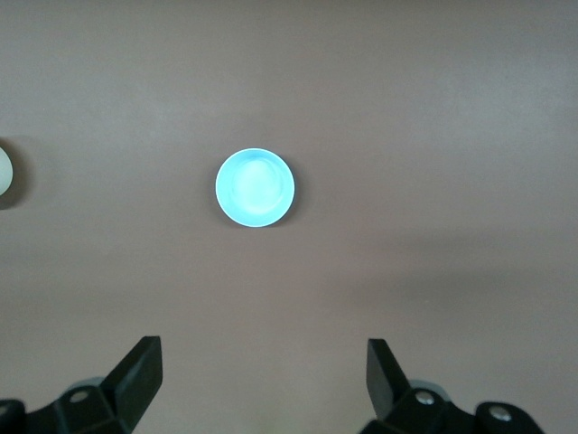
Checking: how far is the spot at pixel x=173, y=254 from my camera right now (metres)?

The spot at pixel x=173, y=254 sits about 0.588 m away.

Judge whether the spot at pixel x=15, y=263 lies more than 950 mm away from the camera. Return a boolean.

false

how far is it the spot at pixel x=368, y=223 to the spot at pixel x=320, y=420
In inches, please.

My estimate is 14.6 in.

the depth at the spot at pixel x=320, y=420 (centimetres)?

63.3 cm.

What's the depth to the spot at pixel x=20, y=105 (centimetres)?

About 55.3 cm.

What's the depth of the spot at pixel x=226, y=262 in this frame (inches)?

Maybe 23.2 in.

